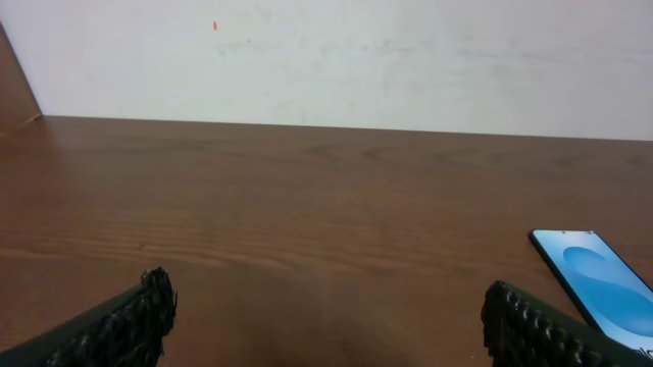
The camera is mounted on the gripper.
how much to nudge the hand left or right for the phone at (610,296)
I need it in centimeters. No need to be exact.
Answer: right 25 centimeters
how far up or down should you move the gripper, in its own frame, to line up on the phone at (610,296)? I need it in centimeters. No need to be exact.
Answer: down 15 centimeters
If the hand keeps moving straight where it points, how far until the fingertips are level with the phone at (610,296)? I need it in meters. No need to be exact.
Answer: 0.15 meters
